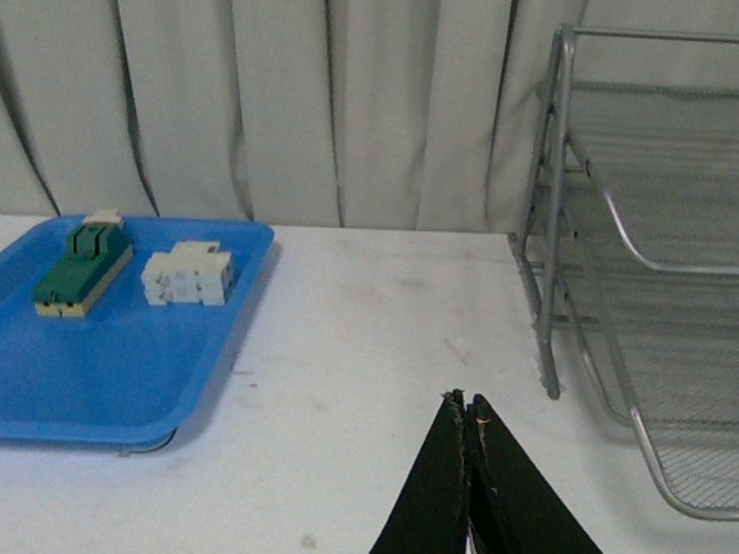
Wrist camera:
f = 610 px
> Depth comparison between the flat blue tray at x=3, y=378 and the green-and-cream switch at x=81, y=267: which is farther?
green-and-cream switch
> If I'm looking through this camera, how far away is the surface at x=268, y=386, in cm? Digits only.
50.3
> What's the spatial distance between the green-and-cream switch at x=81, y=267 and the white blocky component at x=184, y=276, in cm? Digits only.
10.9
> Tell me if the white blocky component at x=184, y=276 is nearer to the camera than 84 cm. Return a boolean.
true
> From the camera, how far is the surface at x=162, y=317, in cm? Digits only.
58.5
